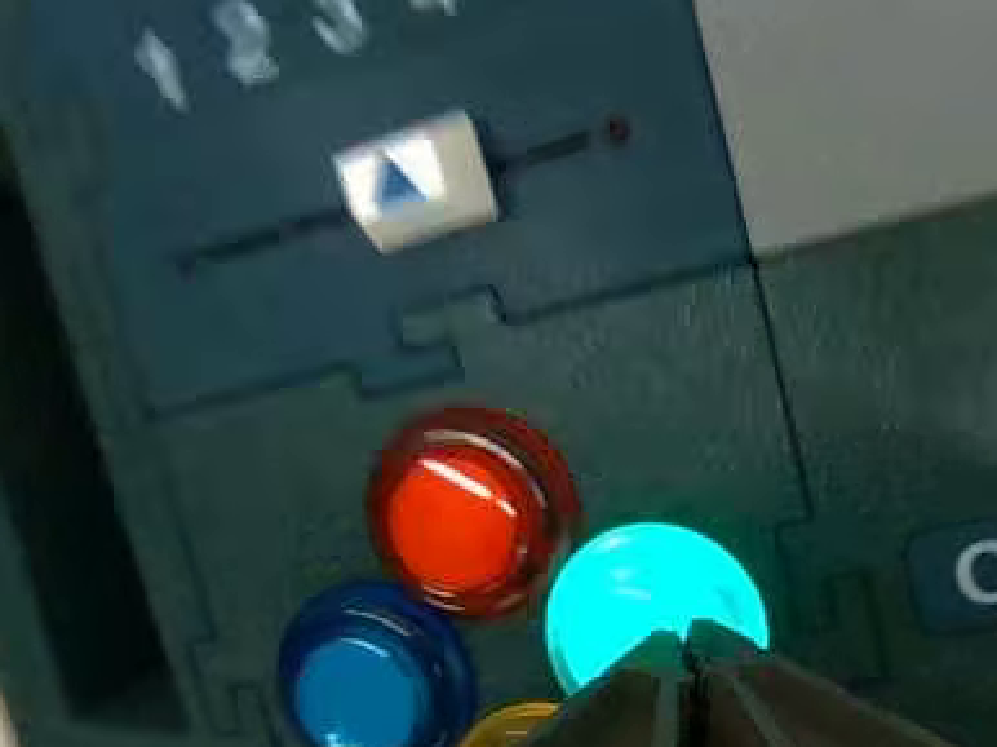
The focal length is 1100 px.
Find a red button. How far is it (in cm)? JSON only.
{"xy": [468, 507], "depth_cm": 15.8}
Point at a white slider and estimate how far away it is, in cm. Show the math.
Position in the image: (411, 177)
Edge pixels: (346, 206), (484, 162)
Size in pixels = √((484 - 346)² + (206 - 162)²) = 145 px
Actual size ≈ 1.9 cm
Depth = focal length × actual size / size in pixels = 1100 × 1.9 / 145 = 14.4 cm
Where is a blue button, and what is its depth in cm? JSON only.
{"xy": [373, 681], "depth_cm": 16.6}
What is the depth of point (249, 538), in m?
0.175
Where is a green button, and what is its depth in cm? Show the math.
Position in the image: (649, 603)
Edge pixels: (543, 623), (746, 572)
Size in pixels = √((746 - 543)² + (623 - 572)²) = 209 px
Actual size ≈ 3.1 cm
Depth = focal length × actual size / size in pixels = 1100 × 3.1 / 209 = 16.3 cm
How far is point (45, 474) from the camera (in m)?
0.192
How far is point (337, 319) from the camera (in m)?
0.166
